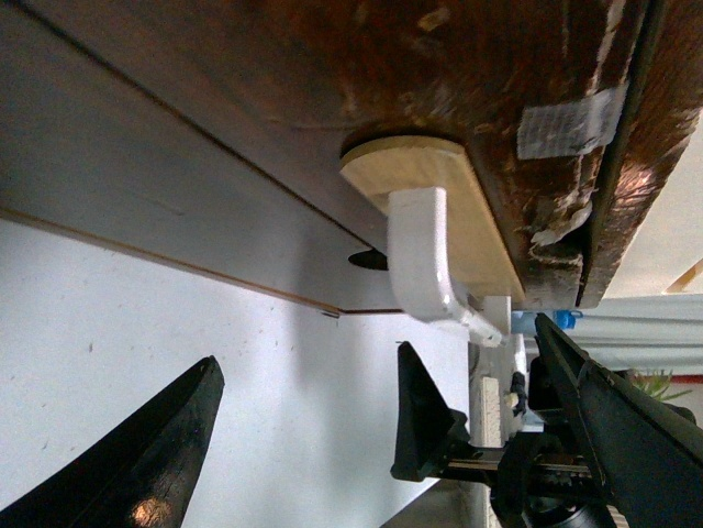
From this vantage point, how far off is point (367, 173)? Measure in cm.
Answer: The camera is 9.9 cm from point (367, 173).
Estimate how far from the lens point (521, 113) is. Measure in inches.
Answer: About 3.1 in.
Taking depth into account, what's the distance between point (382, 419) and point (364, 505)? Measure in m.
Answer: About 0.087 m.
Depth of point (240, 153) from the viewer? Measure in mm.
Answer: I'd estimate 100 mm.
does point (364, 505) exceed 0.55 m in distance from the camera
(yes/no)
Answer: no
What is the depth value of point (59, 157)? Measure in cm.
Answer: Its depth is about 10.9 cm.
